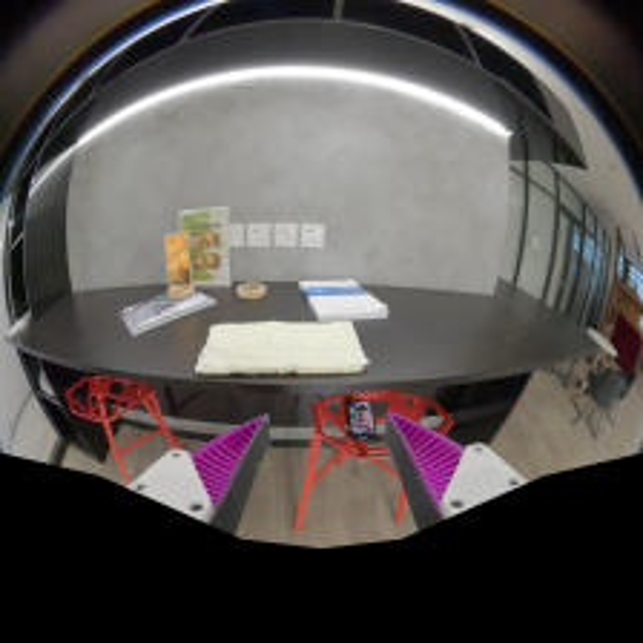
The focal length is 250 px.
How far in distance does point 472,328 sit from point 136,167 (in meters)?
1.465

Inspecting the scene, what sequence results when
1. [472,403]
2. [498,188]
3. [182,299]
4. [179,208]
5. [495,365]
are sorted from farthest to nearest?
1. [472,403]
2. [498,188]
3. [179,208]
4. [182,299]
5. [495,365]

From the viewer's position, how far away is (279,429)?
136.5 centimetres

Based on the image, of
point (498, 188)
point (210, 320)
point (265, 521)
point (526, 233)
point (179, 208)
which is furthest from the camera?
point (526, 233)

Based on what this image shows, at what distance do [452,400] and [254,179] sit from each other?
161.9cm

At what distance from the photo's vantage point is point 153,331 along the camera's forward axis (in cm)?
57.8

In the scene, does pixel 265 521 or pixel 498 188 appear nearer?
pixel 498 188

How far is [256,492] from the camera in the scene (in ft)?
3.581

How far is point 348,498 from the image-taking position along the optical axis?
1.105m

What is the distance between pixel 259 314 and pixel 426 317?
52.1cm

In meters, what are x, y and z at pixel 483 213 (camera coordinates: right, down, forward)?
(0.770, -0.509, 0.929)

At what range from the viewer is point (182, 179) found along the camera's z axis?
2.492 feet

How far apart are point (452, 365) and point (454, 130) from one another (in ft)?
3.400

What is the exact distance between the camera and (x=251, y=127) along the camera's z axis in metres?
0.710

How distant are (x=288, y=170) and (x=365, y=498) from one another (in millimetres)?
1596

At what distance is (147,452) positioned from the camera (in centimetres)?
115.0

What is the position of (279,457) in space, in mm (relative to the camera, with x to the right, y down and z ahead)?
(-253, 824, 1336)

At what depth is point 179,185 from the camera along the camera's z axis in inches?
30.22

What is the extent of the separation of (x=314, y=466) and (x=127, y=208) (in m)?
1.326

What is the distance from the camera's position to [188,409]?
128.4cm

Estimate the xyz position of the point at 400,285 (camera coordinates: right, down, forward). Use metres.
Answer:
(0.339, -0.152, 1.045)

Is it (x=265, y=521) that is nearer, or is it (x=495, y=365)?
(x=495, y=365)

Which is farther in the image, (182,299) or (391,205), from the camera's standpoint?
(391,205)
